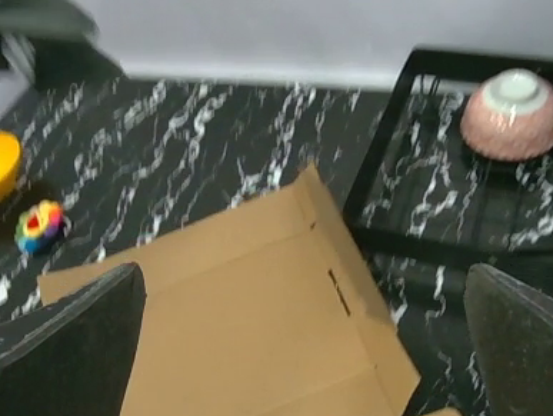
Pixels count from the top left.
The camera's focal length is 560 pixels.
**Question:** Camera distance of pixel (x=172, y=16)?
**Answer:** ~84.1 centimeters

**Question:** Camera distance of pixel (x=60, y=309)?
**Answer:** ~11.1 centimeters

**Question:** Camera distance of pixel (x=366, y=105)?
**Answer:** ~76.2 centimeters

**Question:** Camera distance of pixel (x=139, y=147)?
**Answer:** ~81.9 centimeters

**Question:** Camera distance of pixel (x=305, y=40)?
**Answer:** ~79.2 centimeters

**Question:** Camera distance of pixel (x=36, y=169)?
**Answer:** ~84.1 centimeters

**Question:** If you stretched a string from pixel (x=305, y=40) straight to pixel (x=366, y=105), how long would it be?
**Answer:** ~13.0 centimeters

**Question:** What's the length of the vector from pixel (x=139, y=147) to pixel (x=60, y=309)?
**Answer:** ~73.2 centimeters

